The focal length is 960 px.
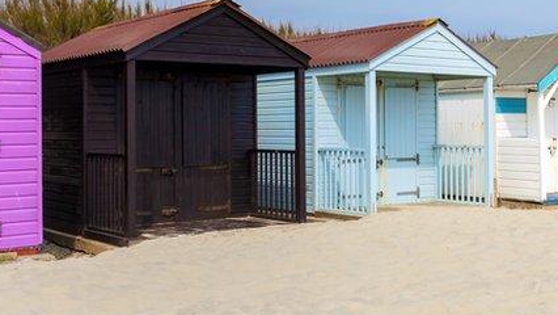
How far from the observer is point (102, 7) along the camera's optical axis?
25529mm

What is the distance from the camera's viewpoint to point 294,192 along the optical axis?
14202 millimetres

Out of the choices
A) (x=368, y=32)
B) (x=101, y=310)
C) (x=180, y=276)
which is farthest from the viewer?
(x=368, y=32)

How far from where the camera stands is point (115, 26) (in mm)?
15162

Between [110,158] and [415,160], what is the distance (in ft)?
20.7

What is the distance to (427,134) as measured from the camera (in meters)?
17.3

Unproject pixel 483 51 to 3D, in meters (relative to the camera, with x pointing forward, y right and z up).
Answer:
(20.07, 4.34, 2.23)

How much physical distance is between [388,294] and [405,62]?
6.40m

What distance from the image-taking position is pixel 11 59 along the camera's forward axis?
11.9m

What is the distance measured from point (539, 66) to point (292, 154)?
5.77m

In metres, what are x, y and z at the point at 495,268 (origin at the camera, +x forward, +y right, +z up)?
(10.44, 2.36, -1.20)

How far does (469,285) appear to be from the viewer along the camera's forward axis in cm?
963

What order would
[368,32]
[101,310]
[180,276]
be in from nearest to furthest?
[101,310], [180,276], [368,32]

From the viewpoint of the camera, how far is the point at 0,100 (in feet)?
38.8

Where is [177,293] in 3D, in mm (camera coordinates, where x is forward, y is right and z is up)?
(9469, -989, -1321)

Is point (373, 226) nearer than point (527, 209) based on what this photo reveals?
Yes

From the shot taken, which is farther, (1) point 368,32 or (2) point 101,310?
(1) point 368,32

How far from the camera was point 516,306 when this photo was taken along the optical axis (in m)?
8.61

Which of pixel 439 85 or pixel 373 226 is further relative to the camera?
pixel 439 85

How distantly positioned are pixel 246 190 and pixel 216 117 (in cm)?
126

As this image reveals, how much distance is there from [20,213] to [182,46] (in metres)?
2.97

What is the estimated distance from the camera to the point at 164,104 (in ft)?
46.3

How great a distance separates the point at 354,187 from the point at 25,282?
6.68 m
